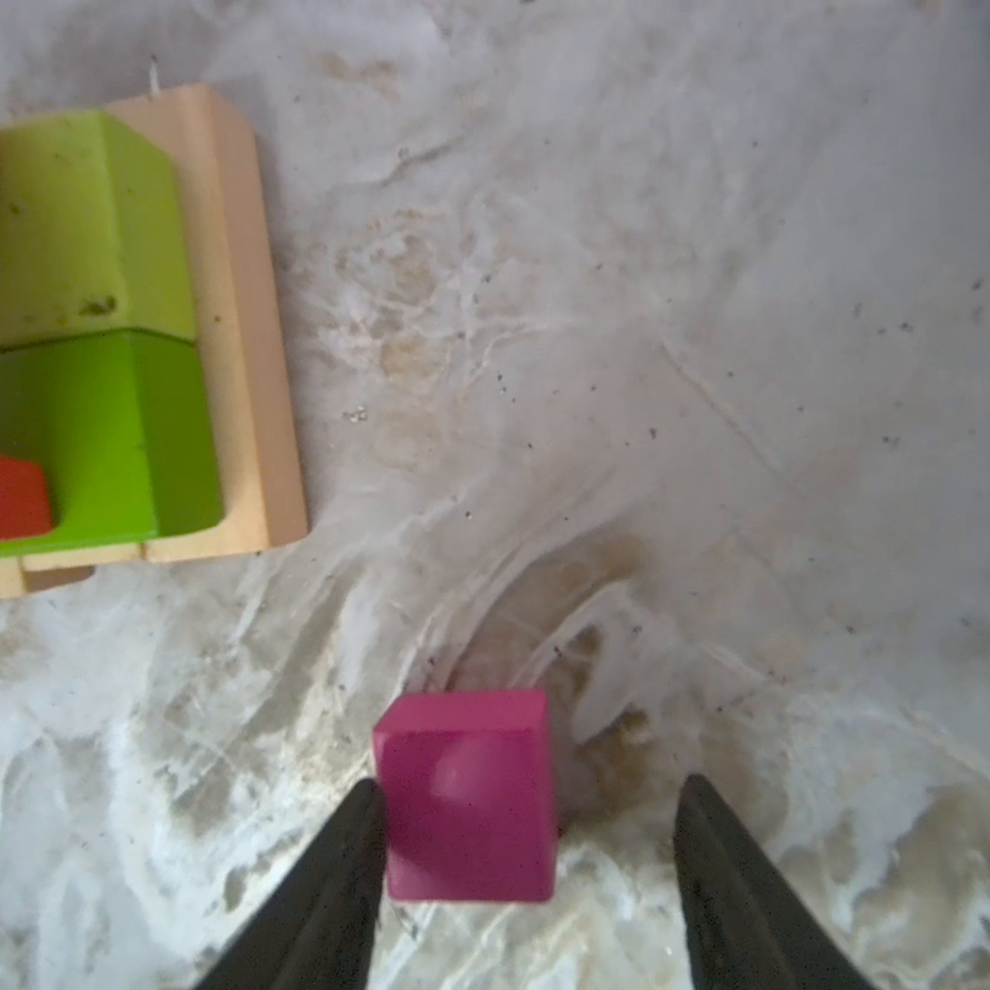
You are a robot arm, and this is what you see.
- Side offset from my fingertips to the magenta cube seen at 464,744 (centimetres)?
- 1.0 centimetres left
